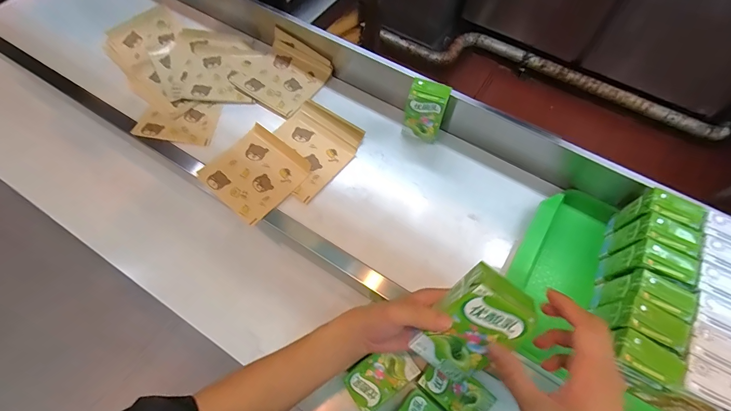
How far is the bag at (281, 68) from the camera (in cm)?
73.1
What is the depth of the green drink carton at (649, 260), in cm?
49.1
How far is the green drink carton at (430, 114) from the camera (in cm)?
62.2
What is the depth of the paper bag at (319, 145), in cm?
65.2
